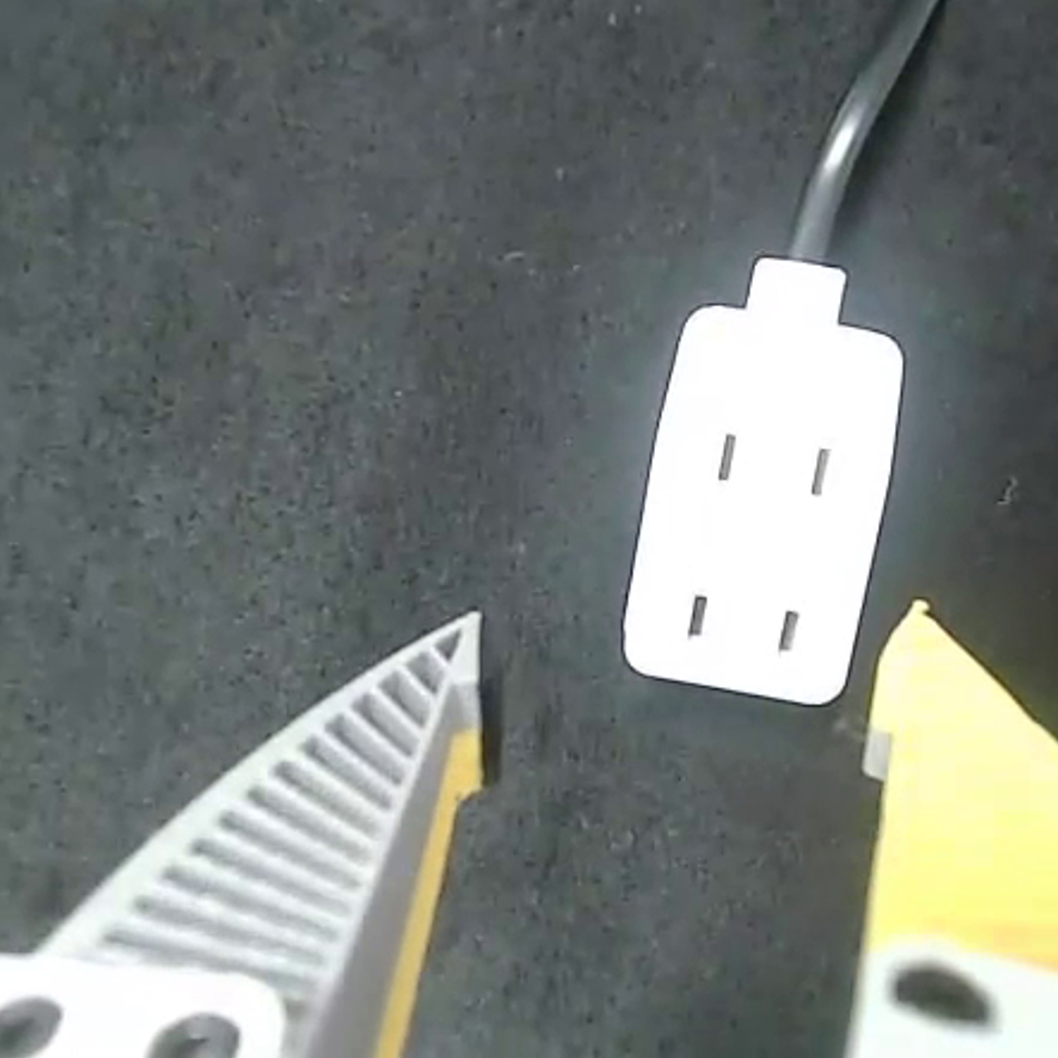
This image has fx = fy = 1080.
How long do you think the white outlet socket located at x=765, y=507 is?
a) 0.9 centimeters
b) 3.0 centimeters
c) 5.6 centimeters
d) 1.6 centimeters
c
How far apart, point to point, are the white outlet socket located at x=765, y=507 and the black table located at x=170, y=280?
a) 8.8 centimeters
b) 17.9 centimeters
a
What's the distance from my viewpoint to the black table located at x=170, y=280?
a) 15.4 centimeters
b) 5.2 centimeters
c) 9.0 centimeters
a
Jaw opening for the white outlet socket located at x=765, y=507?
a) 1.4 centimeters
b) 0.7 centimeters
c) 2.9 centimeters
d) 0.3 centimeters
c
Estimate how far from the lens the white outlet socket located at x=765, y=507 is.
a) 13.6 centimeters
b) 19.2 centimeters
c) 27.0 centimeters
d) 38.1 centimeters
a
